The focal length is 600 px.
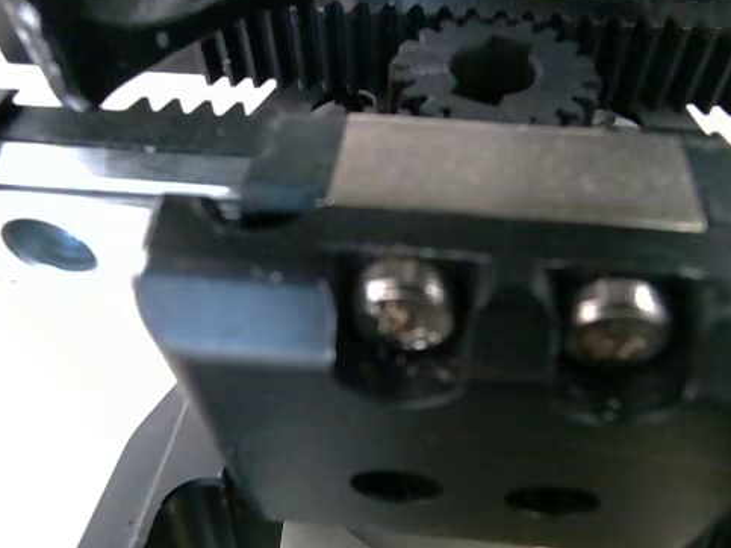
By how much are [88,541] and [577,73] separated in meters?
0.064

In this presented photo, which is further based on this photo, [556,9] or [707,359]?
[556,9]

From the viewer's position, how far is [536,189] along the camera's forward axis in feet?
0.119

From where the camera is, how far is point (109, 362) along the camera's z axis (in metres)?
0.103

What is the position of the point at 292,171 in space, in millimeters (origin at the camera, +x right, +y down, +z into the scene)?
(-5, -7, 38)

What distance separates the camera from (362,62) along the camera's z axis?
0.056 metres

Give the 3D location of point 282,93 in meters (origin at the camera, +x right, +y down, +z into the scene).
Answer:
(-0.008, -0.017, 0.055)

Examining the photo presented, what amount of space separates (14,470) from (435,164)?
3.40 inches

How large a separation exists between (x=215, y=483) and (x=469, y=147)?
0.044 metres

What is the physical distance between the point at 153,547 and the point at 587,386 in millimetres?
44

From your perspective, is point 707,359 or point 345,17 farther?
point 345,17

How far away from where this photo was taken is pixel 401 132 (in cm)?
4.0

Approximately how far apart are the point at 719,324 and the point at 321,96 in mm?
38

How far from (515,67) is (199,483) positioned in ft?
0.172

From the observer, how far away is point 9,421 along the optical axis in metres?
0.097

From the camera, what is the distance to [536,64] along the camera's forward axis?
55 mm

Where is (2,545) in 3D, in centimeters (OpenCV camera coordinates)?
(-5.0, 3.7, 8.4)

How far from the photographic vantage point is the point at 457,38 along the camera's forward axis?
2.23 inches

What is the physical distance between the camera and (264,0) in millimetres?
49

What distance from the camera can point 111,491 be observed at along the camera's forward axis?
6.3 centimetres
